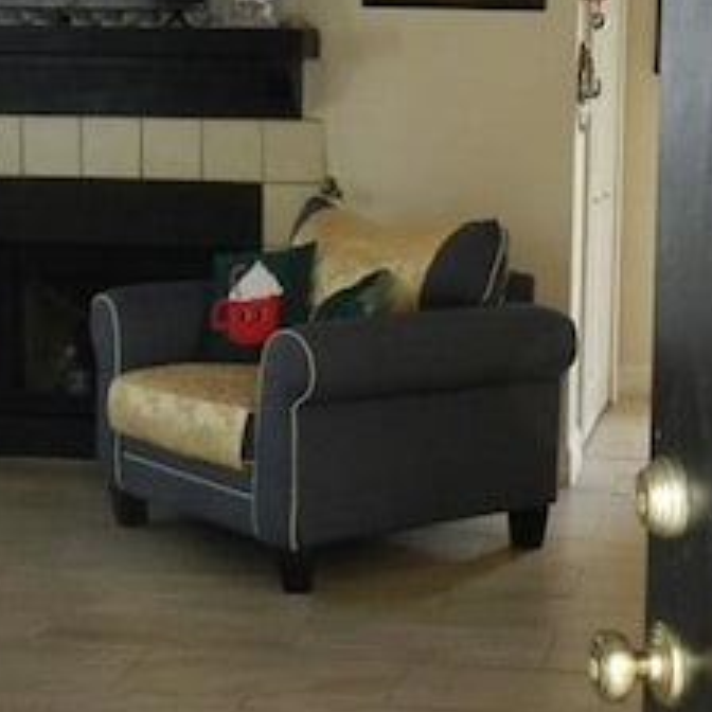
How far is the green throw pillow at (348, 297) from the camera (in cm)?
496.9
